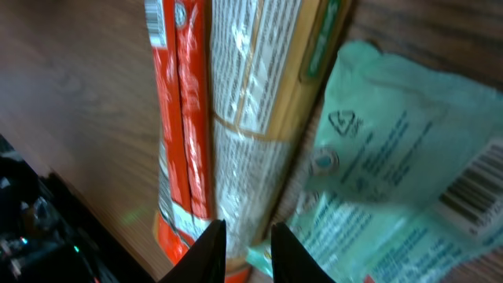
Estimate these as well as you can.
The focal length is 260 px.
[INFO] TCP line-up move for the green packet: Right: 5 cm, up: 1 cm.
[INFO] the barcode near column 470, row 205 fingertip range: 7 cm.
